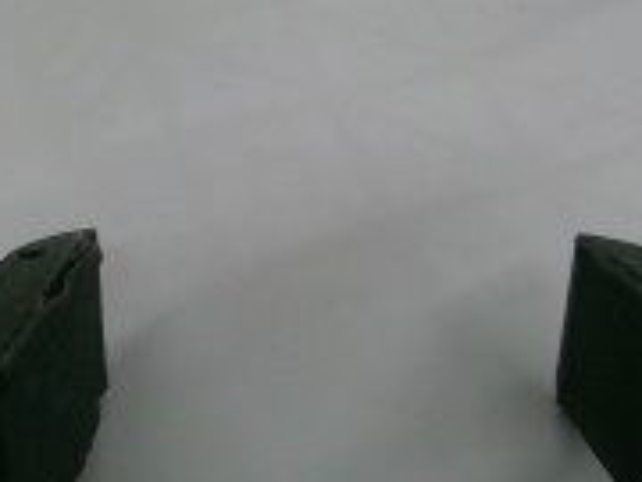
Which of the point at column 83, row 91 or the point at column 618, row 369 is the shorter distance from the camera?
the point at column 618, row 369
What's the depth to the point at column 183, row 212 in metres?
around 0.121 m
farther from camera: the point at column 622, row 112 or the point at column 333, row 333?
the point at column 622, row 112
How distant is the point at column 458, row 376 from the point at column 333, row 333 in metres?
around 0.019 m
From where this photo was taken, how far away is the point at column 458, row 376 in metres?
around 0.112 m
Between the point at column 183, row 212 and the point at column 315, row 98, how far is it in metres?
around 0.032 m
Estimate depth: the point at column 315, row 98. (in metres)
around 0.135 m
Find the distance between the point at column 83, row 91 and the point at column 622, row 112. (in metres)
around 0.094 m
